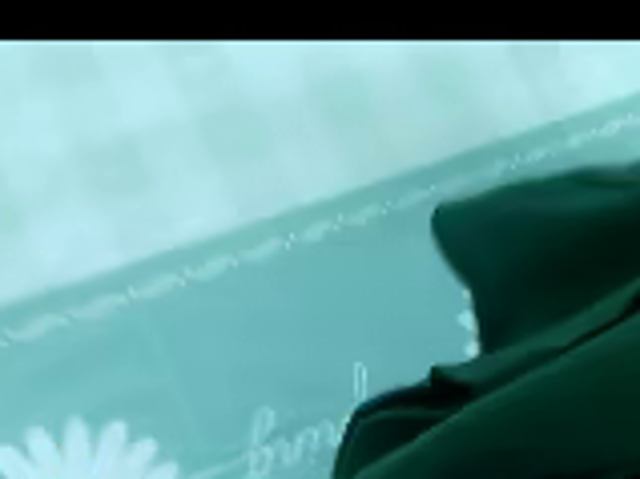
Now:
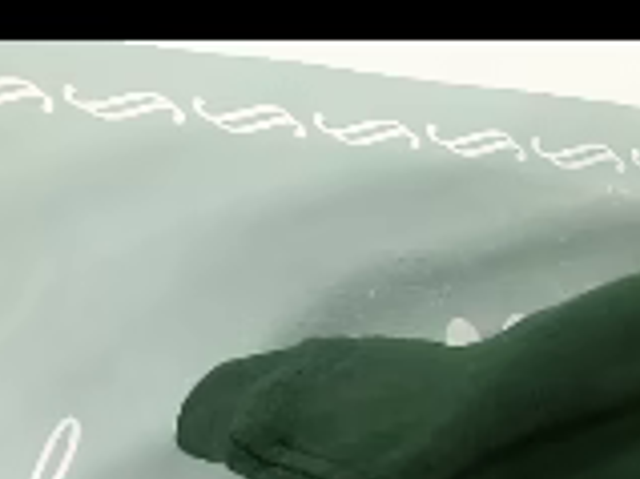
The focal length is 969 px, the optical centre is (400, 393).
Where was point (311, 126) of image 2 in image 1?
out of view
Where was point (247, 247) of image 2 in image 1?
out of view
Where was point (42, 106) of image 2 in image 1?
out of view
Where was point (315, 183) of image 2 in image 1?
out of view
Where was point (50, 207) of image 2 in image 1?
out of view
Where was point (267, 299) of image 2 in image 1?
out of view
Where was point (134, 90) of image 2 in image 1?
out of view
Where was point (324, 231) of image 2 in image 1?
out of view
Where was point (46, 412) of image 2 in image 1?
out of view
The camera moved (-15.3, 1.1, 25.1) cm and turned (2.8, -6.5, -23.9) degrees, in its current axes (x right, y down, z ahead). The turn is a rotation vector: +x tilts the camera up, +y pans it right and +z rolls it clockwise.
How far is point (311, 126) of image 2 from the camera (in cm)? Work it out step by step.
In image 1: out of view, so can't triangulate
Estimated depth ~ 28.1 cm
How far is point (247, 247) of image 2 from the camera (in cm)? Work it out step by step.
In image 1: out of view, so can't triangulate
Estimated depth ~ 27.1 cm
